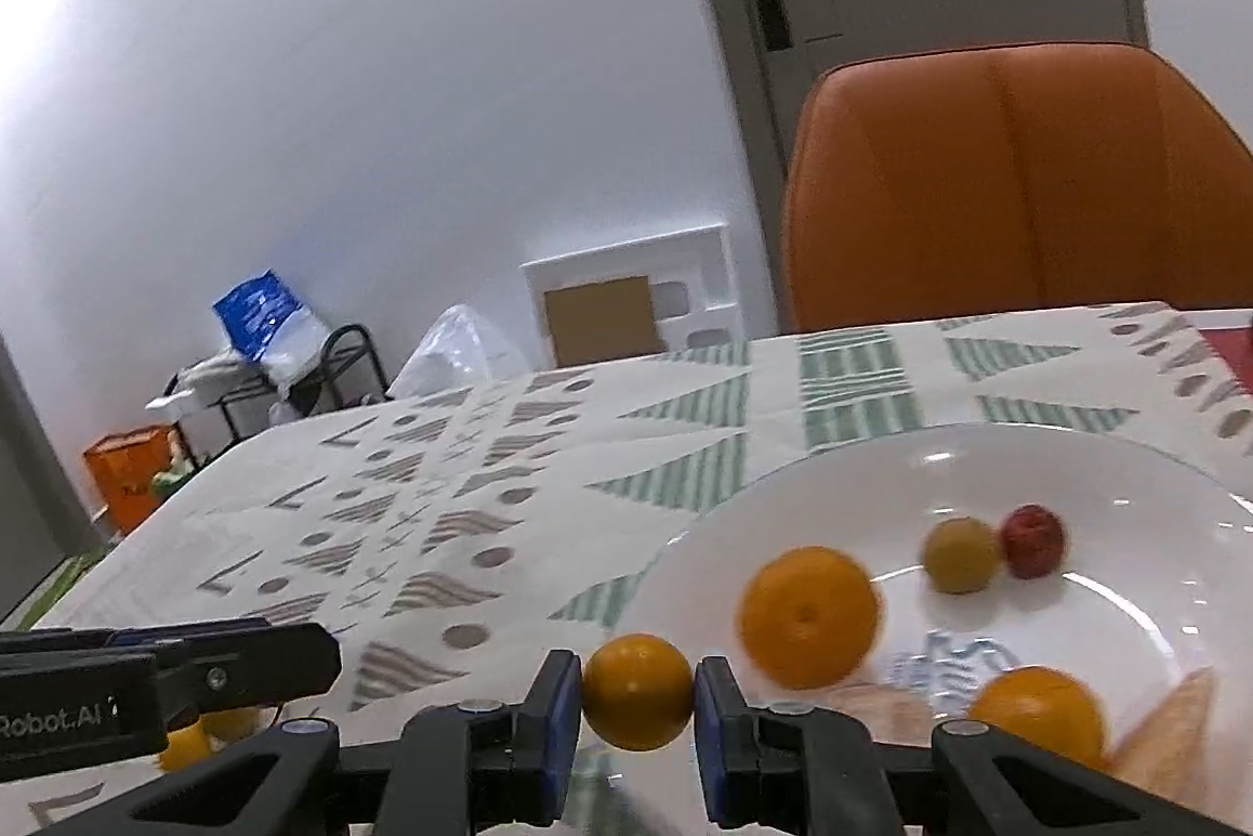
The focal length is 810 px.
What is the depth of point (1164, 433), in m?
0.305
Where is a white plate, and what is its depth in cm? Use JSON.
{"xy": [1182, 576], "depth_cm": 21.3}
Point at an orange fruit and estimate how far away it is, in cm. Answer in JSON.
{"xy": [809, 611], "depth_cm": 22.8}
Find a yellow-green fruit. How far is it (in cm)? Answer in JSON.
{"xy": [959, 557], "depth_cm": 25.1}
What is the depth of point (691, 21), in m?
1.453
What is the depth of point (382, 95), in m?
1.650
